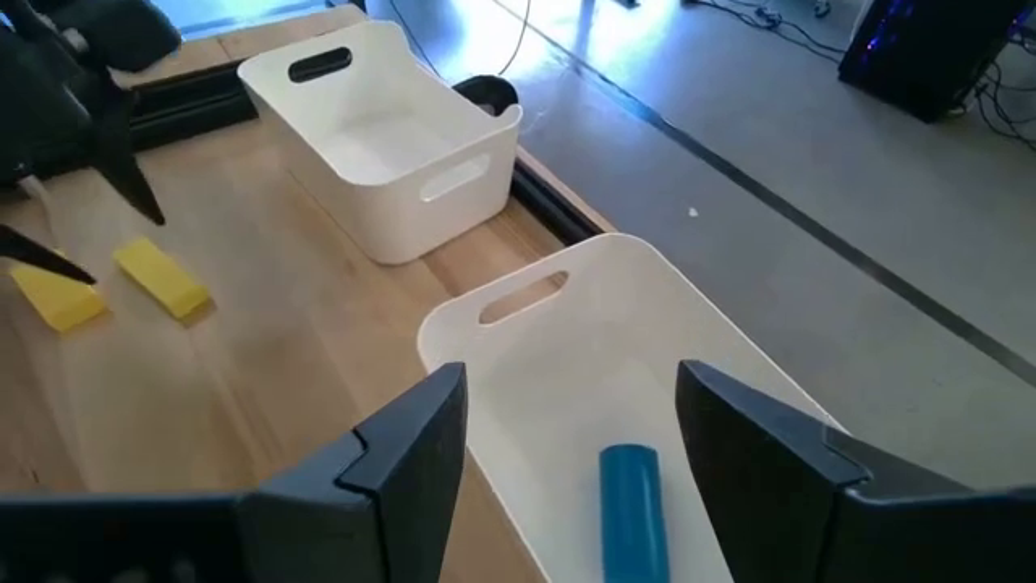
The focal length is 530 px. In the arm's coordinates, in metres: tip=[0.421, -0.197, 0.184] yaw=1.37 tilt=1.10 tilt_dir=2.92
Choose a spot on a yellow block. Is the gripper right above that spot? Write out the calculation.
Yellow block: pixel (149, 266)
Going straight down, the gripper lands: below the picture
Error right in the picture ≈ -0.264 m
Error up in the picture ≈ 0.192 m
Picture right, in the arm's axes = (cos(yaw), sin(yaw)) = (cos(1.37), sin(1.37)) = (0.199, 0.980)
Picture up, in the arm's axes = (-sin(yaw), cos(yaw)) = (-0.980, 0.199)
Move = error right · picture right + error up · picture up = -0.264 · (0.199, 0.980) + 0.192 · (-0.980, 0.199) = (-0.241, -0.221) m
Target = tip + move = (0.421, -0.197) + (-0.241, -0.221) = (0.180, -0.418) m
Distance to move = √((-0.241)² + (-0.221)²) = 0.327 m
Lined up (within 0.02 m)? 0.327 ≥ 0.02, so no
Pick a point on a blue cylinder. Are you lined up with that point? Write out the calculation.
Blue cylinder: pixel (632, 483)
Going straight down, the gripper lands: below the picture
Error right in the picture ≈ 0.047 m
Error up in the picture ≈ 0.046 m
Picture right, in the arm's axes = (cos(yaw), sin(yaw)) = (cos(1.37), sin(1.37)) = (0.199, 0.980)
Picture up, in the arm's axes = (-sin(yaw), cos(yaw)) = (-0.980, 0.199)
Move = error right · picture right + error up · picture up = 0.047 · (0.199, 0.980) + 0.046 · (-0.980, 0.199) = (-0.036, 0.055) m
Target = tip + move = (0.421, -0.197) + (-0.036, 0.055) = (0.385, -0.142) m
Distance to move = √((-0.036)² + 0.055²) = 0.066 m
Lined up (within 0.02 m)? 0.066 ≥ 0.02, so no
